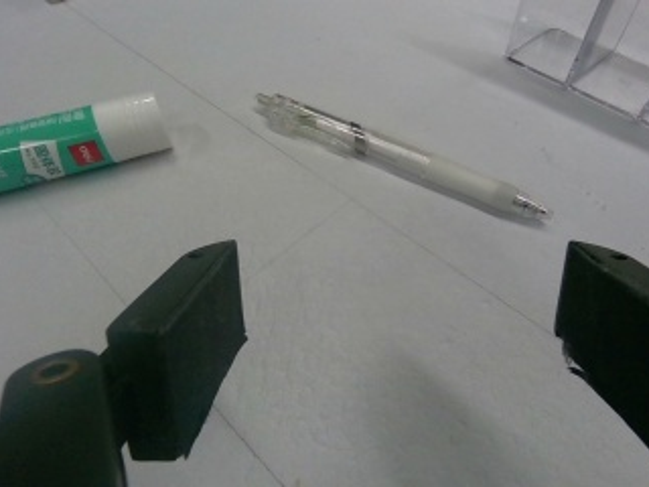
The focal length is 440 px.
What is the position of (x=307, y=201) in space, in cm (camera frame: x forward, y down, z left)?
(18.8, -1.8, 0.7)

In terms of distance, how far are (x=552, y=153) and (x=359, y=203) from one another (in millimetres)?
99

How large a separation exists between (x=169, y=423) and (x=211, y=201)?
132mm

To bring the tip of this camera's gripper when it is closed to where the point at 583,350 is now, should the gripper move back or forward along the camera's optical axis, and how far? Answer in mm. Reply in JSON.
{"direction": "back", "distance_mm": 26}

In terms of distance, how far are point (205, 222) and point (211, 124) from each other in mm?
65

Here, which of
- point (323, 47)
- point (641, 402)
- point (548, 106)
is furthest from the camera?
point (323, 47)

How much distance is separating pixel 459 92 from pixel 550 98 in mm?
50

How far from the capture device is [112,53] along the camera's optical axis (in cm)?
27.1

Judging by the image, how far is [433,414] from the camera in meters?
0.131

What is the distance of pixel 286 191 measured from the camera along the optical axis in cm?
19.2

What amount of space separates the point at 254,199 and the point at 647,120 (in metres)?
0.200

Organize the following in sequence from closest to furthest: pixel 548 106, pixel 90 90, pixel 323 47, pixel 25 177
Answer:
pixel 25 177
pixel 548 106
pixel 90 90
pixel 323 47

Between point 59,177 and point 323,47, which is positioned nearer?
point 59,177

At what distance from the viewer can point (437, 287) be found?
0.159 meters

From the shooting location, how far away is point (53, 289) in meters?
0.166

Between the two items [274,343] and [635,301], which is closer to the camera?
[635,301]

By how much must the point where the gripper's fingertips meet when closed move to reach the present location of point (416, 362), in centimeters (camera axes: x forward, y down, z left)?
(3.1, 3.2, -1.2)

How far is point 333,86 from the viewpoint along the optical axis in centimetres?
24.1

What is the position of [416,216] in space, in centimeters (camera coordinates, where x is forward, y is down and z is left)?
(18.1, -1.1, -3.8)

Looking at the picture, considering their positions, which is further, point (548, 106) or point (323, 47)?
point (323, 47)

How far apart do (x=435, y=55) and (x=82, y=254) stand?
0.214m

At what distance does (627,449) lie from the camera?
0.400 feet

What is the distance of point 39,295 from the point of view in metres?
0.165

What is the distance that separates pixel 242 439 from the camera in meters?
0.130

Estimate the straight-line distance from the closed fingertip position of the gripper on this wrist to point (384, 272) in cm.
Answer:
5.3

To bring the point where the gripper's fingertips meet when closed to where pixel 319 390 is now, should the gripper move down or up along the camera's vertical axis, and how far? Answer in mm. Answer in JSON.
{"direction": "down", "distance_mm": 39}

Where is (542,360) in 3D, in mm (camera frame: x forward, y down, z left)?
(140, 39, -72)
